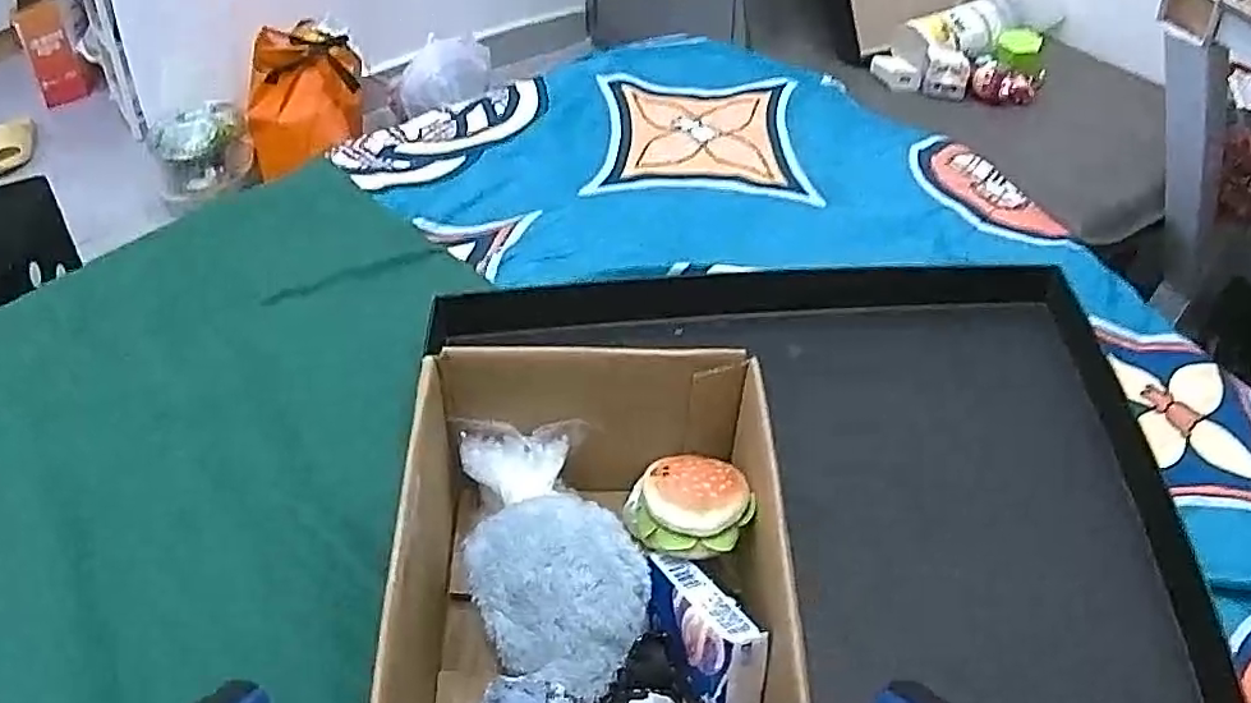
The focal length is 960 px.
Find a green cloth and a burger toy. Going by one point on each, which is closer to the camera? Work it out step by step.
Green cloth: pixel (128, 496), depth ~ 52.0 cm
Burger toy: pixel (689, 508), depth ~ 39.0 cm
Depths: 39.0 < 52.0
Answer: burger toy
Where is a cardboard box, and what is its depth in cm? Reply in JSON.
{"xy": [647, 404], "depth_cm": 44.0}
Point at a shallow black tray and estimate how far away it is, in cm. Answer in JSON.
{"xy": [987, 531], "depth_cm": 46.5}
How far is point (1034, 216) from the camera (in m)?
0.64
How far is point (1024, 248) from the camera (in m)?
0.61
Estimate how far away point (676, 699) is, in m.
0.38
